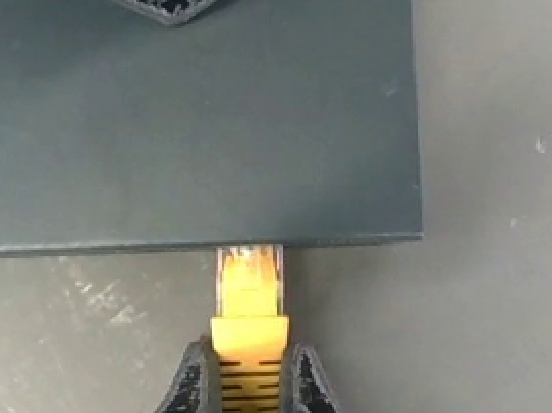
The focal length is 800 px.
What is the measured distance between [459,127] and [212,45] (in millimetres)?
54

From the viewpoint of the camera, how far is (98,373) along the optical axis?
15.2cm

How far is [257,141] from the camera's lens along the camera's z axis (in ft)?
0.429

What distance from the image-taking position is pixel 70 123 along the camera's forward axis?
13.1cm

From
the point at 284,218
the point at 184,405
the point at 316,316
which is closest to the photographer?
the point at 184,405

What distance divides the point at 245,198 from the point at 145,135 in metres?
0.019

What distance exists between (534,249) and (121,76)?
0.085 m

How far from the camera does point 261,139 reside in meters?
0.131

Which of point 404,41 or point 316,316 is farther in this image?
point 316,316

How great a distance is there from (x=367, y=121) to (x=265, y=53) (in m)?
0.020

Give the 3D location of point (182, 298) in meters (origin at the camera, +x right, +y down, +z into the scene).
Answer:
(-0.018, 0.018, 0.154)

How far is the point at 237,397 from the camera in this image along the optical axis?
113 millimetres

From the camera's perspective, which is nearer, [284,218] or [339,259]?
[284,218]

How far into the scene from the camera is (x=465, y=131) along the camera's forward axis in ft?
0.519

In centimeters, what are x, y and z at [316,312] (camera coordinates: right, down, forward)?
(0.8, 2.1, 15.4)

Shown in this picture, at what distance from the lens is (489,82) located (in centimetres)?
15.9

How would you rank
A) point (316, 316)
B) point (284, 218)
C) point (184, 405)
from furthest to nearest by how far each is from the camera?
point (316, 316) > point (284, 218) > point (184, 405)

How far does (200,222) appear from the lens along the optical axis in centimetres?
12.9

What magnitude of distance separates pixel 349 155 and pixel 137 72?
3.7cm

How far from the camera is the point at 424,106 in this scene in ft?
0.520

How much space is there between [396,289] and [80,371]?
63mm

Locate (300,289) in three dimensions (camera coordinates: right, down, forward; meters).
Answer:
(0.005, 0.016, 0.154)
